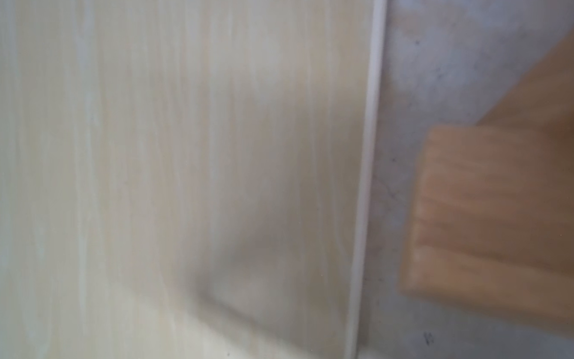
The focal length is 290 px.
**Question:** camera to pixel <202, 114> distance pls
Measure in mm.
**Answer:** 116mm

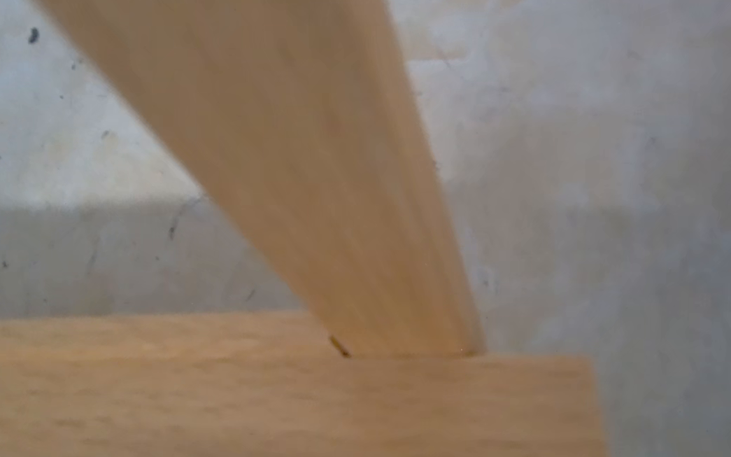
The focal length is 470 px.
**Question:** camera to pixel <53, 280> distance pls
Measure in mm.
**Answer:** 131mm

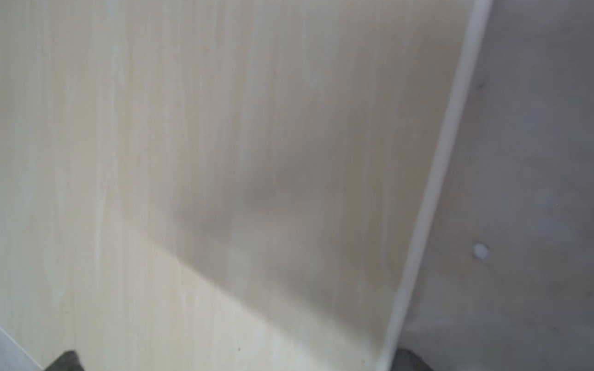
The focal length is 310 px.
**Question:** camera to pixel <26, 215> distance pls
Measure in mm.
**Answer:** 165mm

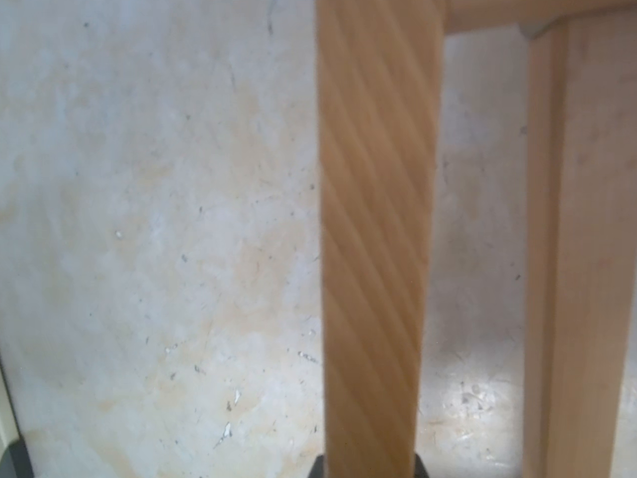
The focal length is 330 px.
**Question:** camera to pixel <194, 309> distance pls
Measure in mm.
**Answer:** 179mm

